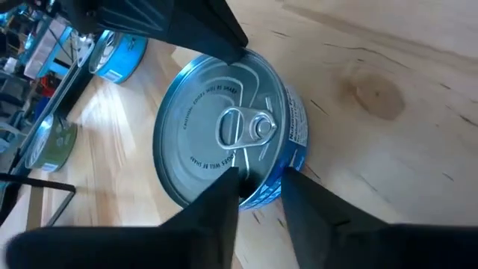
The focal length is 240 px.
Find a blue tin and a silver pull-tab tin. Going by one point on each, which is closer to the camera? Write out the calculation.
Blue tin: pixel (120, 48), depth ≈ 28.9 cm
Silver pull-tab tin: pixel (259, 126), depth ≈ 10.9 cm
Compare the depths: 10.9 < 28.9
Closer: silver pull-tab tin
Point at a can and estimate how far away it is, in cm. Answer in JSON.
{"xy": [231, 119], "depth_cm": 11.9}
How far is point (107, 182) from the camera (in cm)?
25.2
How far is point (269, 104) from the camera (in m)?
0.109
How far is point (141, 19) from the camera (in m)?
0.116
